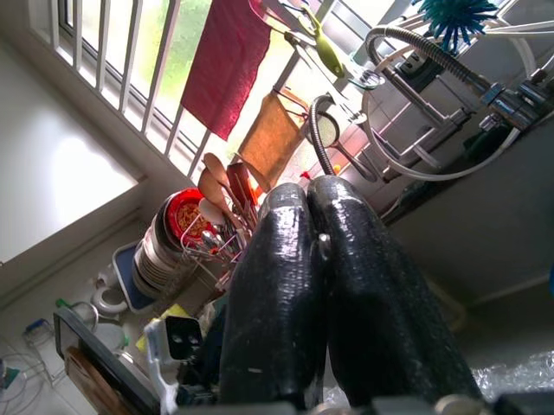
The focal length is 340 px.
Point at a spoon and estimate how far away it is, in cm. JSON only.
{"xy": [209, 186], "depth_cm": 81.2}
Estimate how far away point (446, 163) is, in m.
0.528
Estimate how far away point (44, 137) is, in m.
1.015
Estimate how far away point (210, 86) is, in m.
0.777
